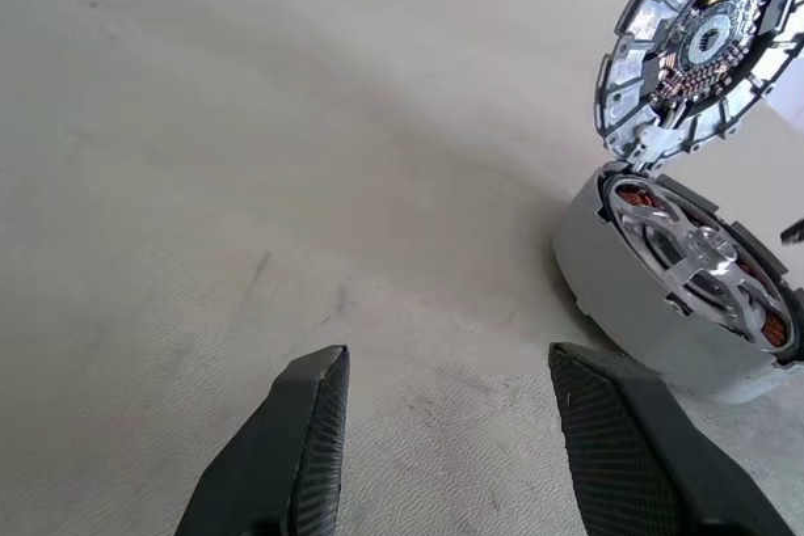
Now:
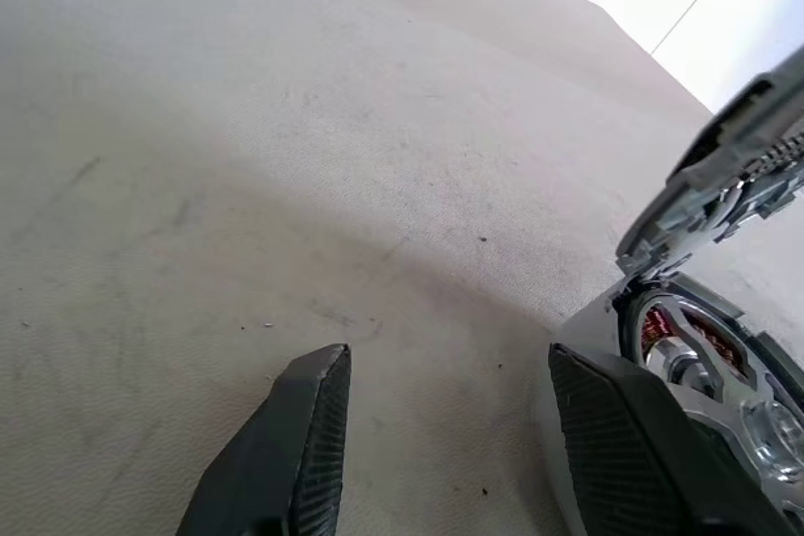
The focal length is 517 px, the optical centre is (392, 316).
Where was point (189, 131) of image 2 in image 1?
[329, 216]
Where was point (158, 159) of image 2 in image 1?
[312, 247]
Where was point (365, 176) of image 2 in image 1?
[475, 238]
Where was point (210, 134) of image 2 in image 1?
[345, 216]
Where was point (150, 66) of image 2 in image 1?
[285, 155]
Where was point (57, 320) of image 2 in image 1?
hidden
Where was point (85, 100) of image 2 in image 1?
[246, 198]
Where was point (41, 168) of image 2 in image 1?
[229, 270]
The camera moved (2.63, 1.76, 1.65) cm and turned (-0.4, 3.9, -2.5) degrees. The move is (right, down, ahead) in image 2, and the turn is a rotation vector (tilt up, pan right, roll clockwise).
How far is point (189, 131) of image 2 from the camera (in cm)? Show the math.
Same point in image 1: (329, 216)
Lens distortion: small
Without the rotation = (329, 216) rotated by (0.4, -3.9, 2.5) degrees = (297, 208)
Parallax in x = 297 − 189 = 108 px
Pixels from centre = 297 − 392 = -95 px
Depth = (focal length × move right − pixels from centre × move ahead) ÷ parallax = (517 × 2.63 − (-95) × 1.65) ÷ 108 = (1359.71 − (-156.75)) ÷ 108 = 1516.46 ÷ 108 = 14.0 cm
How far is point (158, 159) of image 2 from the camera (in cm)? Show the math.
Same point in image 1: (312, 247)
Lens distortion: small
Without the rotation = (312, 247) rotated by (0.4, -3.9, 2.5) degrees = (279, 238)
Parallax in x = 279 − 158 = 121 px
Pixels from centre = 279 − 392 = -113 px
Depth = (focal length × move right − pixels from centre × move ahead) ÷ parallax = (517 × 2.63 − (-113) × 1.65) ÷ 121 = (1359.71 − (-186.45)) ÷ 121 = 1546.16 ÷ 121 = 12.8 cm
